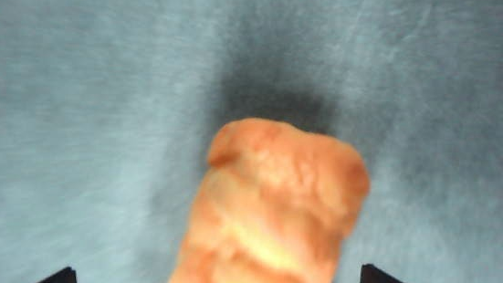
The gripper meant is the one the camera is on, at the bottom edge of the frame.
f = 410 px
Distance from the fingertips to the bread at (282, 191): 32mm.
